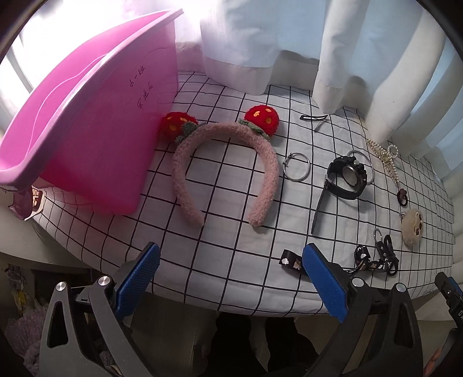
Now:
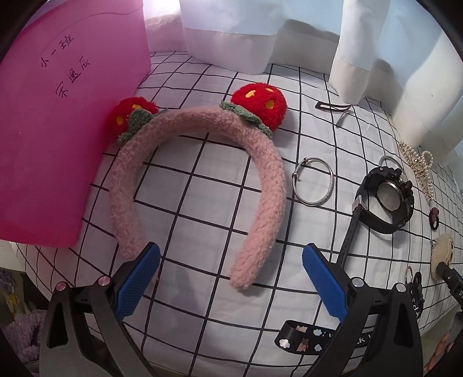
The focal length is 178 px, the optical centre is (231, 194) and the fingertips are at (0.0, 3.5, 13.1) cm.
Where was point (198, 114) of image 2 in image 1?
[225, 127]
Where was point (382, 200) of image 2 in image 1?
[346, 179]
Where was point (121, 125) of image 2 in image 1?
[175, 131]
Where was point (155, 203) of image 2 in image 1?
[199, 180]
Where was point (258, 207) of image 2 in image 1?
[263, 180]
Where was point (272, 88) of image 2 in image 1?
[270, 108]
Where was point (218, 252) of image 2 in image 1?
[241, 207]
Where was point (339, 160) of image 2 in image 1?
[315, 154]
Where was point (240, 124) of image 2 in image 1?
[251, 133]
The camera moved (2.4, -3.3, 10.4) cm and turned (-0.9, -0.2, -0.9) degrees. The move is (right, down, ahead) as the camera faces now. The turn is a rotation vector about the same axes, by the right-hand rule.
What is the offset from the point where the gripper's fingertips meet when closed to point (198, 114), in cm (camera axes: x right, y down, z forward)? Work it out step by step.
In image 1: (225, 127)
Lens distortion: too large to triangulate
Estimated depth ~ 14.8 cm
Right of the camera ~ -3.0 cm
Down from the camera ~ -7.2 cm
From the fingertips = (right, down, depth) - fingertips = (-3.0, -7.2, 14.8) - (0.0, 3.5, 13.1) = (-3.0, -10.7, 1.7) cm
Would the fingertips close on that exact spot? no
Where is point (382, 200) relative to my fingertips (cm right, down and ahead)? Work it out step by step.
In image 1: (346, 179)
Lens distortion: too large to triangulate
Estimated depth ~ 14.7 cm
Right of the camera ~ 16.9 cm
Down from the camera ~ 0.7 cm
From the fingertips = (right, down, depth) - fingertips = (16.9, 0.7, 14.7) - (0.0, 3.5, 13.1) = (16.9, -2.8, 1.6) cm
Would the fingertips close on that exact spot? no
